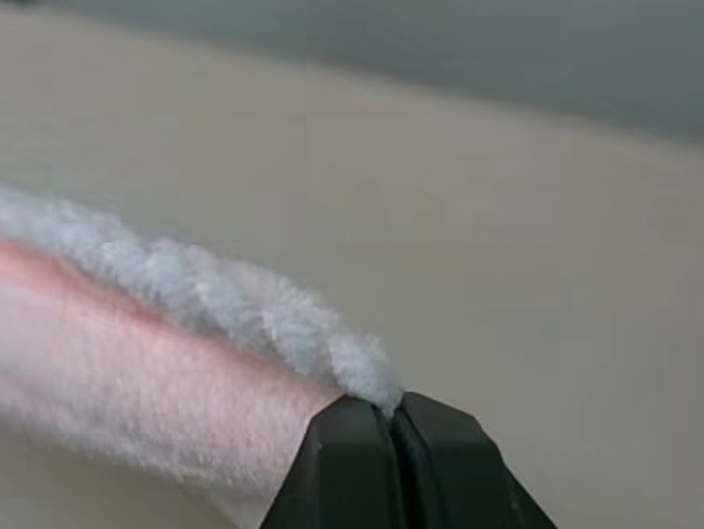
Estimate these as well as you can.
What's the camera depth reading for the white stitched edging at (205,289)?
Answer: 10.5cm.
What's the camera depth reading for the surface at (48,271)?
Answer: 12.3cm.
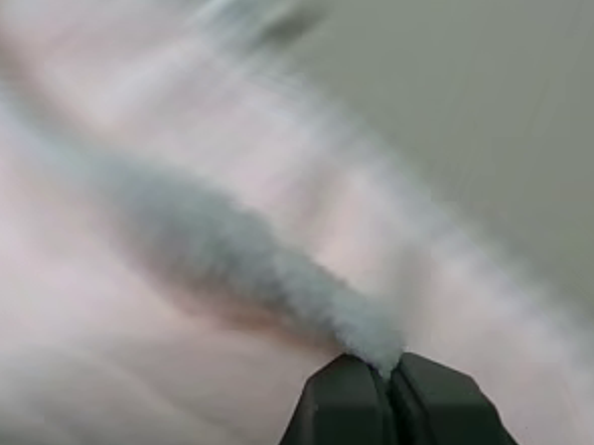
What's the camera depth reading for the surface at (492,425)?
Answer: 7.4cm.
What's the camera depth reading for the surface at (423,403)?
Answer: 7.7cm.
